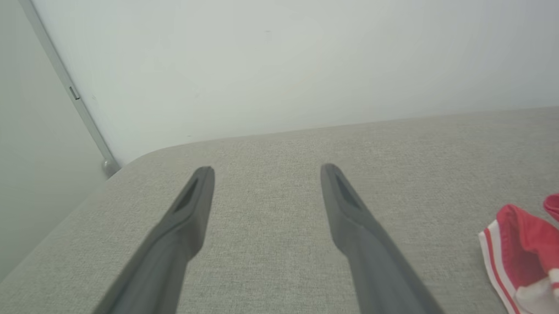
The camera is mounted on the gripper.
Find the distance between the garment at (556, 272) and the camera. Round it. About 15 cm
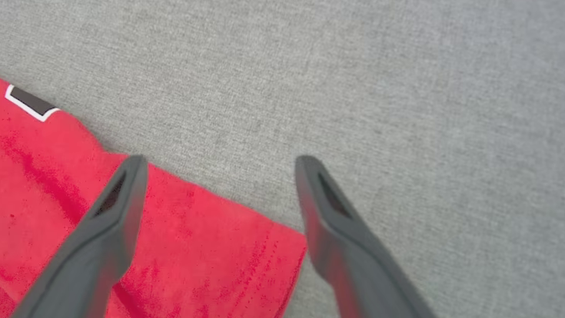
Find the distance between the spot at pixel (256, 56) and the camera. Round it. About 21 cm
